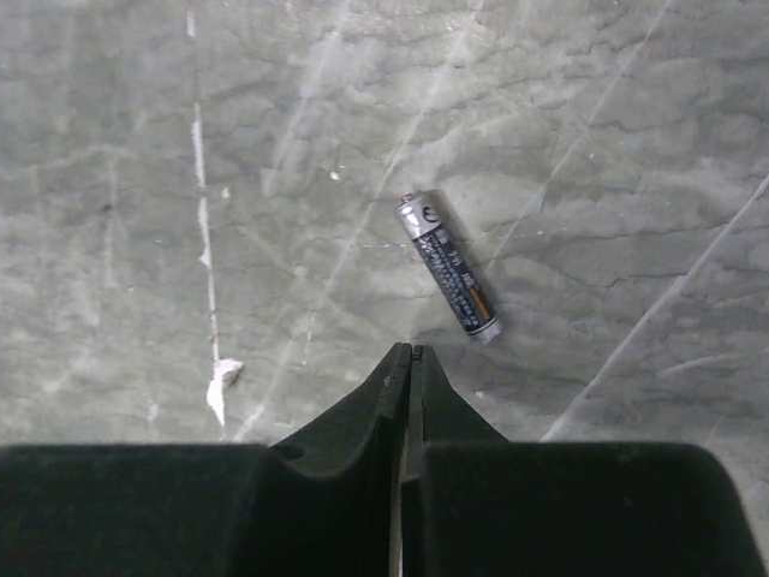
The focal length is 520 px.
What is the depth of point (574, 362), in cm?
14.3
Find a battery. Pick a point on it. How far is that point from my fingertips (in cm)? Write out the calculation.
Where the fingertips would meet: pixel (410, 351), depth ~ 14.9 cm
Battery: pixel (416, 210), depth ~ 13.4 cm
Ahead = object depth - fingertip depth = 13.4 - 14.9 = -1.5 cm
Right of the fingertips ~ 0.2 cm
Down from the fingertips ~ -3.8 cm
Distance = sqrt(ahead**2 + right**2 + down**2) = sqrt((-1.5)**2 + 0.2**2 + (-3.8)**2) = 4.1 cm
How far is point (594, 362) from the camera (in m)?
0.141
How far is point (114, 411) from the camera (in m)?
0.210
